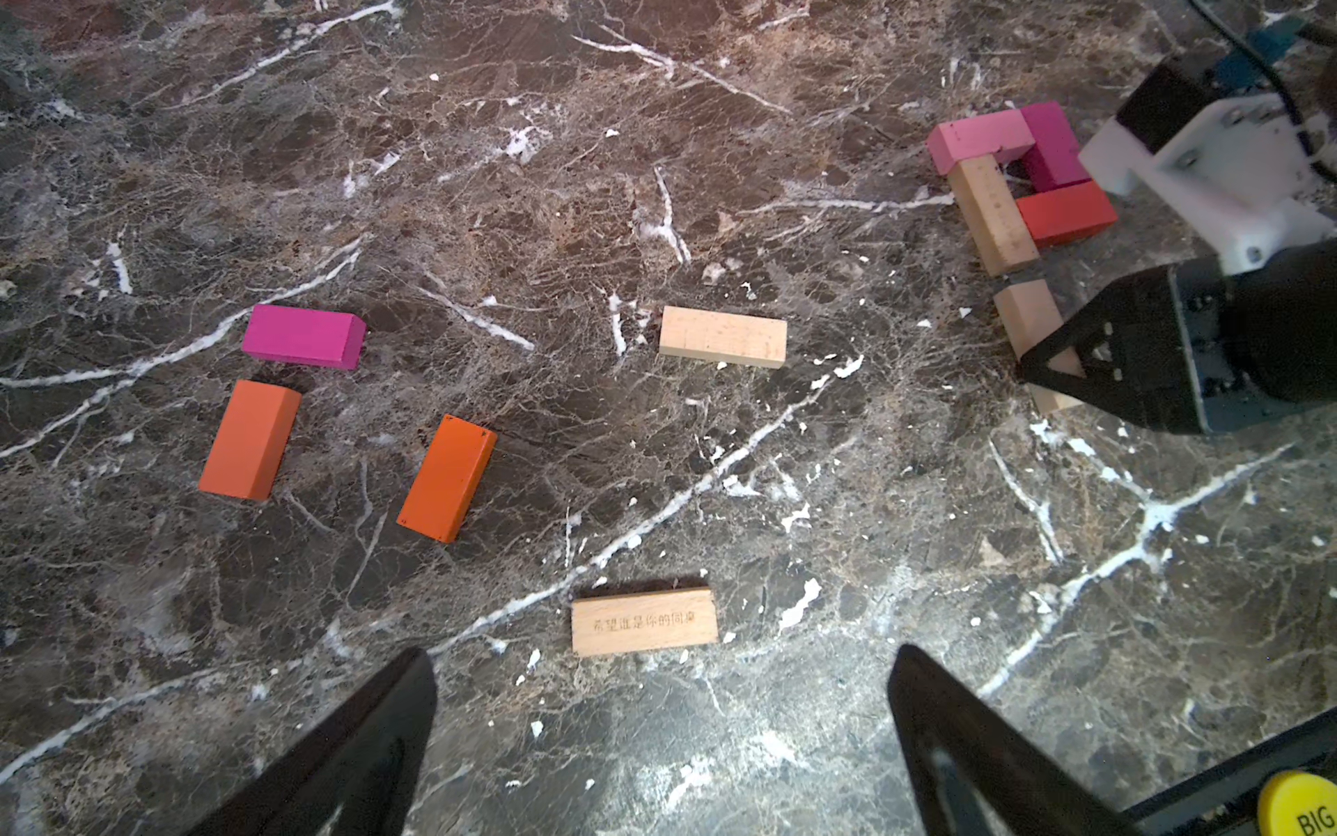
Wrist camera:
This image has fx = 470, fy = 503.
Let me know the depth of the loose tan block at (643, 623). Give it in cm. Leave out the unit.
24.1
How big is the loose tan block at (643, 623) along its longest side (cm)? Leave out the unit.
7.4
